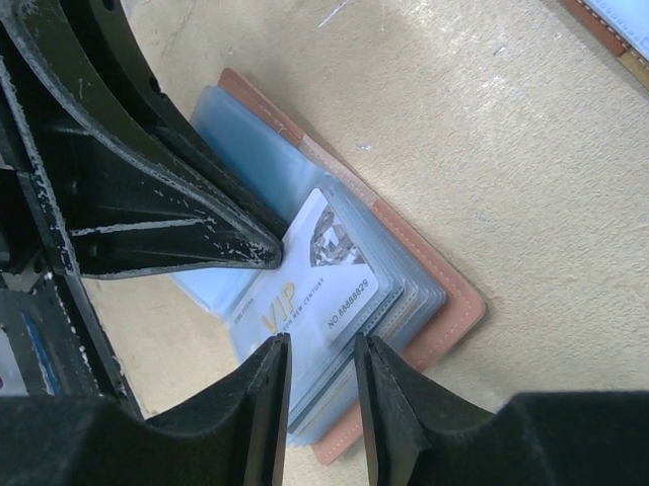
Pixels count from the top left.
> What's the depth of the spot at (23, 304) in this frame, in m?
Maybe 0.386 meters.
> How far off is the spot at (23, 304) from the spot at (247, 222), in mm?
Around 322 millimeters.
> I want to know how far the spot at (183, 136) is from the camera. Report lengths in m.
The depth is 0.169 meters.
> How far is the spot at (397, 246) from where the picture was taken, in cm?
Depth: 16.0 centimeters.
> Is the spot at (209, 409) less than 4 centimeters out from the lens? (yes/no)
No.
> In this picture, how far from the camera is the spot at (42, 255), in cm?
That's 16.4 centimeters.
